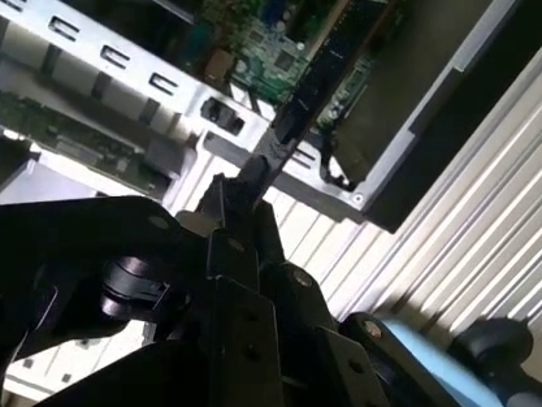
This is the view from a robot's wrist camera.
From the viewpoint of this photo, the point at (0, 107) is 0.32 meters away.
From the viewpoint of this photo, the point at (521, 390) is 0.46 meters away.
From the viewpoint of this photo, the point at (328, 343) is 0.09 meters away.
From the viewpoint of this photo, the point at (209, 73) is 0.34 meters away.
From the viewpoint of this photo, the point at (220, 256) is 0.11 meters away.
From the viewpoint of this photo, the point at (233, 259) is 0.11 meters away.
